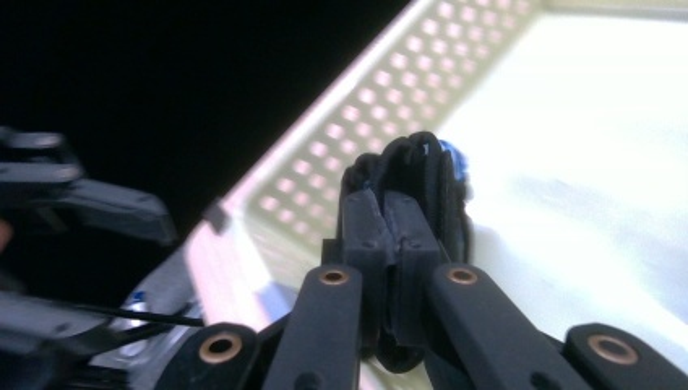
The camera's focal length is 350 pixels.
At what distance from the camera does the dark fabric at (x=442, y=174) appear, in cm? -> Approx. 10.4 cm.
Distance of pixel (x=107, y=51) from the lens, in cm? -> Approx. 57.1 cm.
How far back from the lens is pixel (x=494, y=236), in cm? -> Approx. 20.4 cm.
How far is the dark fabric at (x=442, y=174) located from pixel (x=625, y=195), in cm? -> Approx. 13.7 cm.
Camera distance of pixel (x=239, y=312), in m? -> Approx. 0.280 m.
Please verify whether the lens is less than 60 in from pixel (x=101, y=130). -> Yes.
